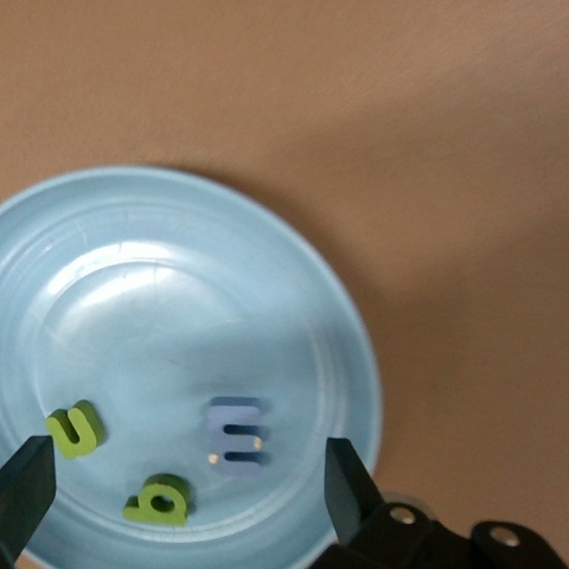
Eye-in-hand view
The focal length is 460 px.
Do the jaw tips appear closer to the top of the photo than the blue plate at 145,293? No.
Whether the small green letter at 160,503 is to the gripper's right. no
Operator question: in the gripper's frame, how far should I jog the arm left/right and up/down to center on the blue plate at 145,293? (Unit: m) Move the gripper 0.022 m to the left and 0.057 m up.
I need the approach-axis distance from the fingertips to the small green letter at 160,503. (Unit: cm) It's 5.7 cm.
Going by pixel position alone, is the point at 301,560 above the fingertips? No.
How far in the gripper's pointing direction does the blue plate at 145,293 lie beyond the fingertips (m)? 0.046 m in the pointing direction.
